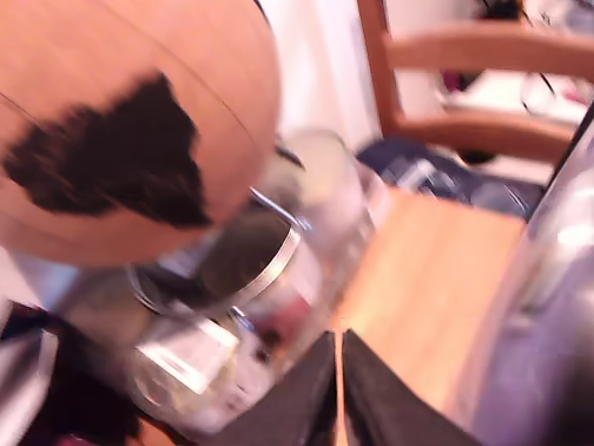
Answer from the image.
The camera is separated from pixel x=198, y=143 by 0.289 metres.
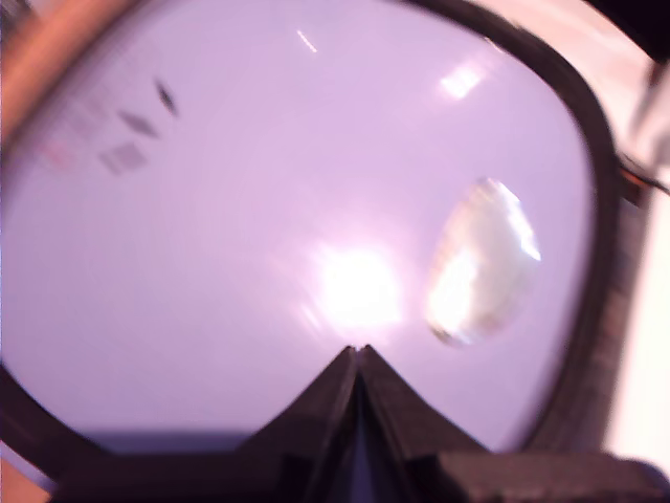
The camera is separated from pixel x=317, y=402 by 0.097 metres.
